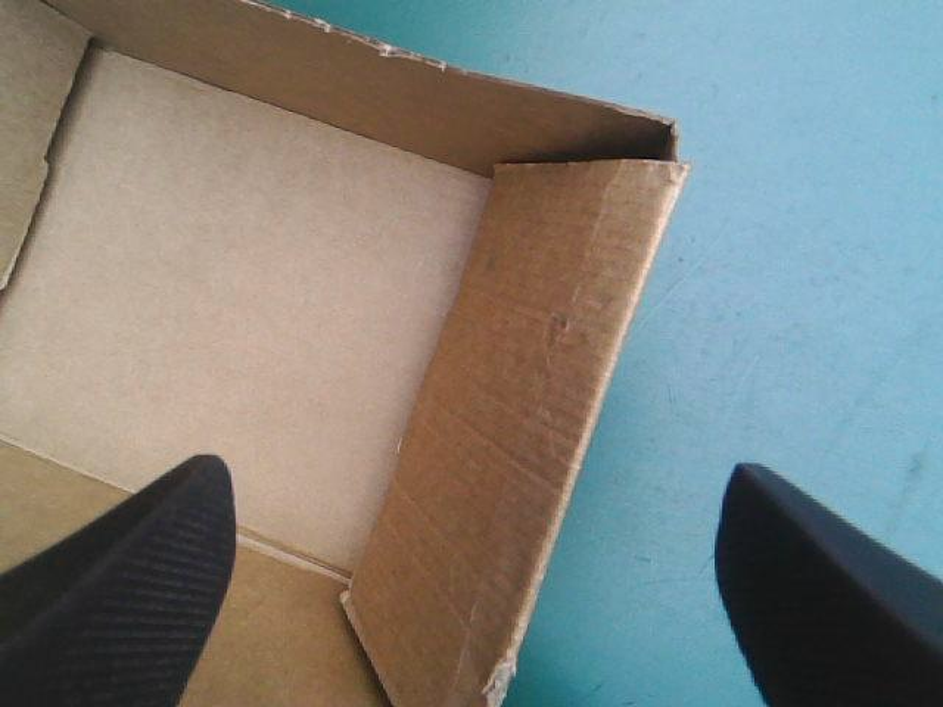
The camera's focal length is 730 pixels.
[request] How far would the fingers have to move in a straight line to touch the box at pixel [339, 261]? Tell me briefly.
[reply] It measures 7.9 in.
